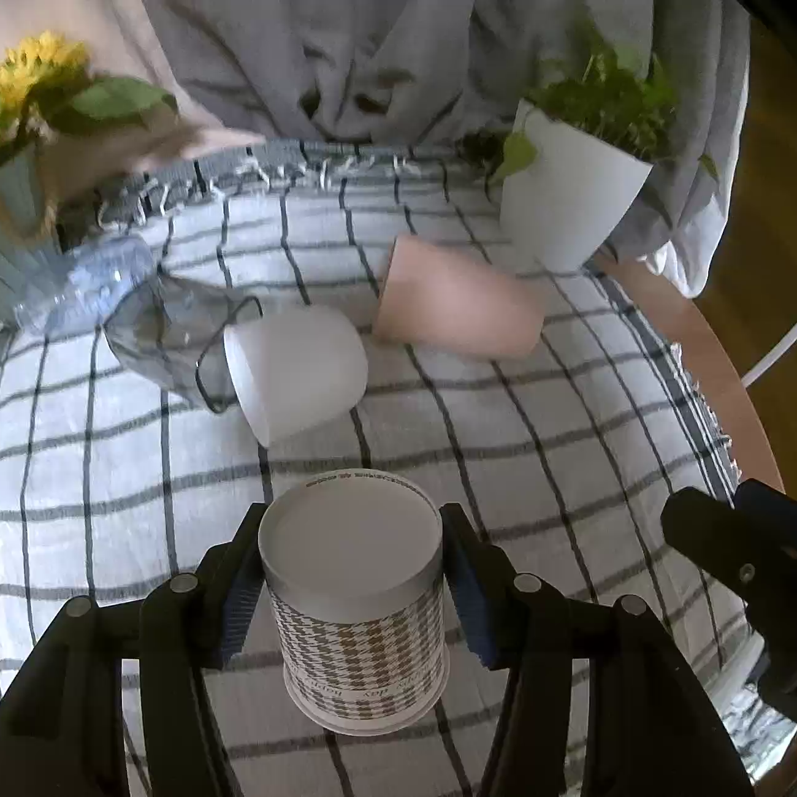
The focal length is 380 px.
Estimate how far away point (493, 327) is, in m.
0.224
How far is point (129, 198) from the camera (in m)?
0.315
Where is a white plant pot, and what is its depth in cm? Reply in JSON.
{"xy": [561, 206], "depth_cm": 26.4}
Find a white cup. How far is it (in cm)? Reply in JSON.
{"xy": [298, 366], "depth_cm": 17.8}
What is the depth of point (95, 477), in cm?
19.9
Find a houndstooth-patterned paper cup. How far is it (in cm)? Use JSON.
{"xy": [350, 543], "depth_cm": 9.4}
